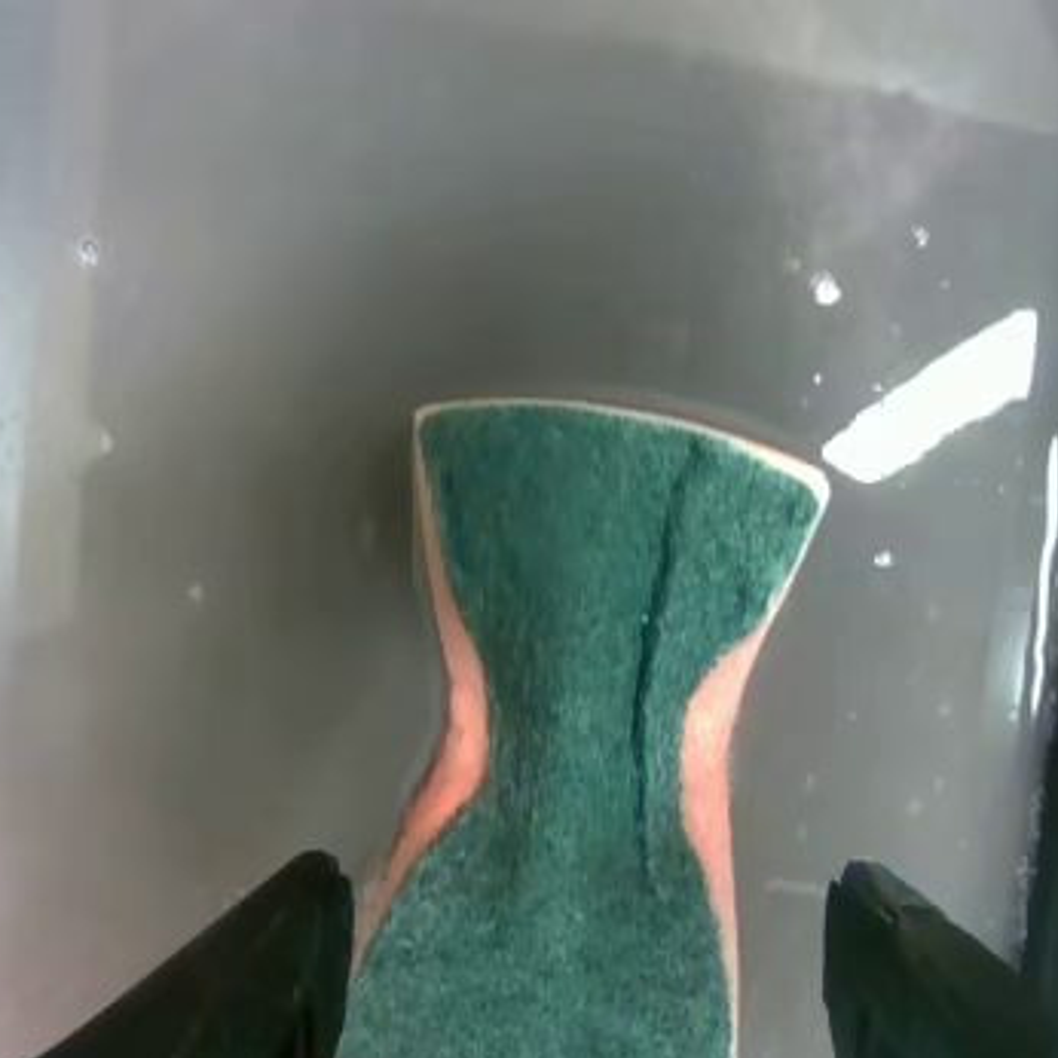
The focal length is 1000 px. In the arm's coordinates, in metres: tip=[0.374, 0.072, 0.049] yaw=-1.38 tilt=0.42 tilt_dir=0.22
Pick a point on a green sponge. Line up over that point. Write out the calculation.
Green sponge: at (603, 674)
Spot straight below the gripper: (582, 873)
Error right in the image ≈ 0.002 m
Error up in the image ≈ 0.021 m
Image right, in the arm's axes = (cos(yaw), sin(yaw)) = (cos(-1.38), sin(-1.38)) = (0.190, -0.982)
Image up, in the arm's axes = (-sin(yaw), cos(yaw)) = (0.982, 0.190)
Move = error right * image right + error up * image up = 0.002 * (0.190, -0.982) + 0.021 * (0.982, 0.190) = (0.021, 0.002) m
Target = tip + move = (0.374, 0.072) + (0.021, 0.002) = (0.395, 0.074) m
Length of the move = sqrt(0.021^2 + 0.002^2) = 0.021 m
Lined up before the move (within 0.02 m)? 0.021 >= 0.02, so no
